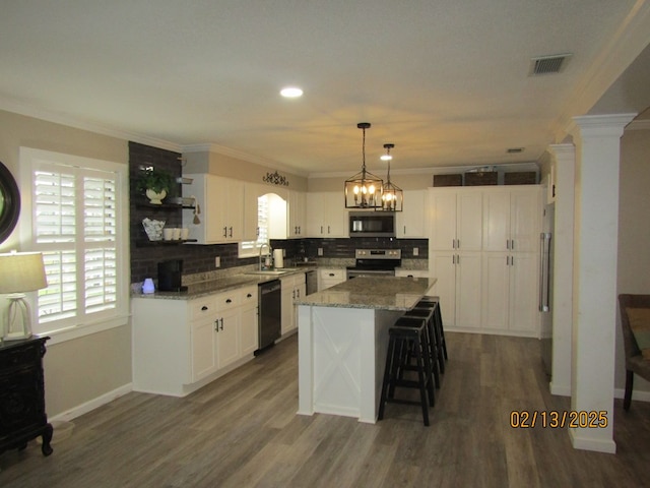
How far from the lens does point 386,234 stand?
7035 mm

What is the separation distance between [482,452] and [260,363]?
2.72 meters

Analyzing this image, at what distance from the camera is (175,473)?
9.23 ft

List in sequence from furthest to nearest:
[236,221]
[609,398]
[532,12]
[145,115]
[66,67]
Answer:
[236,221]
[145,115]
[609,398]
[66,67]
[532,12]

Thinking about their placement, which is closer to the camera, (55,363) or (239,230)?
(55,363)

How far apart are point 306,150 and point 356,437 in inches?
127

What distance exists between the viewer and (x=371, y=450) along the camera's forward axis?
308 cm

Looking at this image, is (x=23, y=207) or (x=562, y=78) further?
(x=23, y=207)

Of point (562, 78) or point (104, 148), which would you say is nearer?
point (562, 78)

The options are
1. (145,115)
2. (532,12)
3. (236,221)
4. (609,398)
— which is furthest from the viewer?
(236,221)

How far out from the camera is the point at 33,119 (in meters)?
3.33

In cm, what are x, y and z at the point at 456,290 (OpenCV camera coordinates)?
(190, 67, 642)

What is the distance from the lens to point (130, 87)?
2887 mm

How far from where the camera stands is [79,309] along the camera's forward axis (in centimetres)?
371

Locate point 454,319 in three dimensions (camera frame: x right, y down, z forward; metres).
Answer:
(1.87, 1.09, 6.44)

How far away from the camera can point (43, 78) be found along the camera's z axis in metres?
2.71

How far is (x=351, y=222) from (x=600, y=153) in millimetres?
4472

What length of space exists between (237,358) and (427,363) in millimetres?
2127

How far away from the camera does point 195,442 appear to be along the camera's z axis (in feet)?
10.5

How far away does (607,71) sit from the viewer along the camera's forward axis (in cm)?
236

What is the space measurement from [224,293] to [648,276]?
3922mm

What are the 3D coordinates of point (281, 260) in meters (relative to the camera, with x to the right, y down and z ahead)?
(-0.64, 0.25, 6.59)

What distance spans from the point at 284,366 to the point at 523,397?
2423 millimetres
